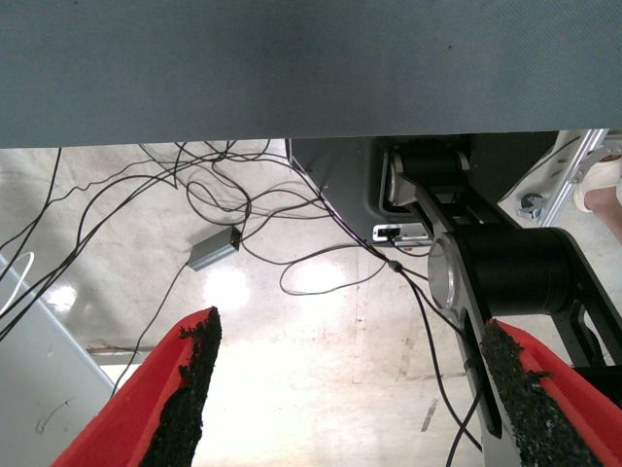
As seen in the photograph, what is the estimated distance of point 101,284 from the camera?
1615 millimetres

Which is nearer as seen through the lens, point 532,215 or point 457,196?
point 457,196

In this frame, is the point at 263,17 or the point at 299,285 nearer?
the point at 263,17

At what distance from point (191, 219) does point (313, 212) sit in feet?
1.47

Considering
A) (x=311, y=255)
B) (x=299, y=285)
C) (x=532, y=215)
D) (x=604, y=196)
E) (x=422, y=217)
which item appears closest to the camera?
(x=422, y=217)

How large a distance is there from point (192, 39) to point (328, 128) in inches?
2.89

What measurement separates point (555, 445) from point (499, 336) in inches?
1.03

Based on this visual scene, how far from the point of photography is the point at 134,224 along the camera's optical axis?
54.89 inches

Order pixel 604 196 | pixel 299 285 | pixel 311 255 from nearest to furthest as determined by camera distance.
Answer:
pixel 604 196 → pixel 311 255 → pixel 299 285

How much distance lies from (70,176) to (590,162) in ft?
5.36

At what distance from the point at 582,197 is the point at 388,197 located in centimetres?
77.7

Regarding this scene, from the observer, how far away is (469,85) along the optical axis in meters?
0.18

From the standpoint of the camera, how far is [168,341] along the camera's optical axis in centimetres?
7.9

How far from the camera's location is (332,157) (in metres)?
0.87

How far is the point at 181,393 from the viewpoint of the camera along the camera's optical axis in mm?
71

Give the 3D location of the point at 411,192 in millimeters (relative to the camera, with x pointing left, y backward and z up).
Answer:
(-197, -794, 95)

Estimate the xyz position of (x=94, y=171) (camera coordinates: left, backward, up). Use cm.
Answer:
(73.2, -122.9, 21.6)

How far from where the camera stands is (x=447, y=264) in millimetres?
508

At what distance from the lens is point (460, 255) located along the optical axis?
0.49 meters

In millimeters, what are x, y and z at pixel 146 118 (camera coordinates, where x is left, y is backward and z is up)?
(84, -183, 58)

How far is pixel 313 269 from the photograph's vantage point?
1.59 meters

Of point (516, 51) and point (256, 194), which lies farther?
point (256, 194)

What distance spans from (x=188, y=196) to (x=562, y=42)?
50.28 inches
